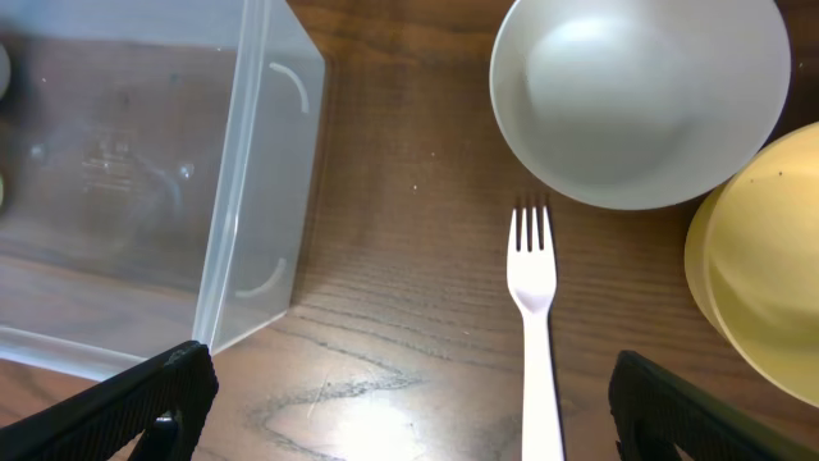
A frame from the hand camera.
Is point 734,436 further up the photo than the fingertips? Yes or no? no
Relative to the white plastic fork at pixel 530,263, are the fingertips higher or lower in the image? lower
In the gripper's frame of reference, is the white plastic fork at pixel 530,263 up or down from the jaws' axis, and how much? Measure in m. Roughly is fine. 0.04 meters down
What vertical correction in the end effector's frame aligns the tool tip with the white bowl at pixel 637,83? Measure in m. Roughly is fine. 0.05 meters up
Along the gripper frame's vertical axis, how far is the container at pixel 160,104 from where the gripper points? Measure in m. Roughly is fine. 0.03 meters up
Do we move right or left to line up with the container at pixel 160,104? left
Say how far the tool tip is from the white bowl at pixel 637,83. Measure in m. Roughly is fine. approximately 0.21 meters
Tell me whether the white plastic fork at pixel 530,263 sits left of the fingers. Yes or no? no
